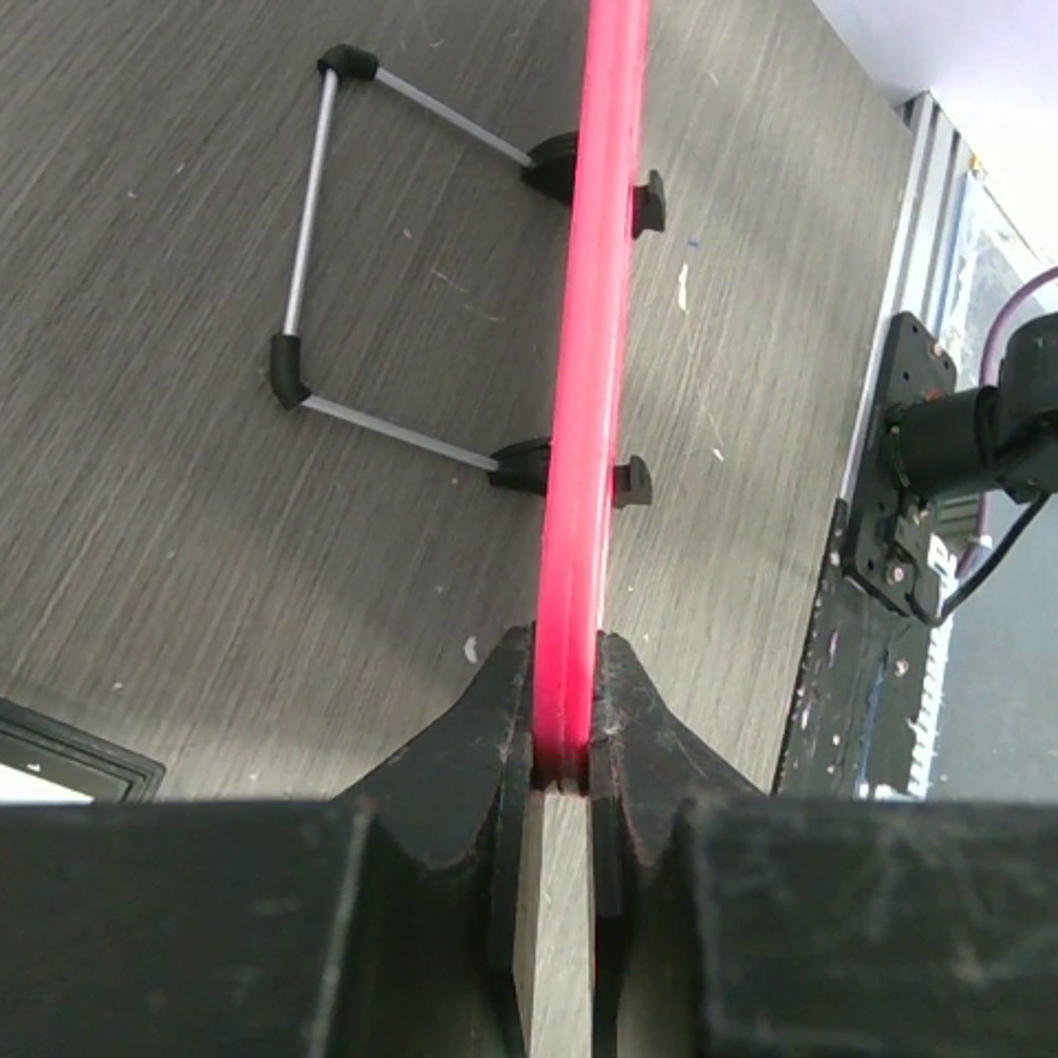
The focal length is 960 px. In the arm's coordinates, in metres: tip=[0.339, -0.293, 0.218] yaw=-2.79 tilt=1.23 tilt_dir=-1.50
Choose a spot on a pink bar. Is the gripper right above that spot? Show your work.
Pink bar: pixel (591, 364)
Where the gripper would land: (176, 719)
Offset right in the image ~ -0.031 m (measured parallel to the ground, though from here the point appears right of the landing spot)
Offset up in the image ~ 0.022 m
Image right, in the arm's axes = (cos(yaw), sin(yaw)) = (cos(-2.79), sin(-2.79)) = (-0.939, -0.344)
Image up, in the arm's axes = (-sin(yaw), cos(yaw)) = (0.344, -0.939)
Move = offset right * image right + offset up * image up = -0.031 * (-0.939, -0.344) + 0.022 * (0.344, -0.939) = (0.037, -0.010) m
New position = tip + move = (0.339, -0.293) + (0.037, -0.010) = (0.376, -0.303) m
Distance to move = sqrt(0.037**2 + (-0.010)**2) = 0.038 m
Lined up (within 0.02 m)? 0.038 >= 0.02, so no
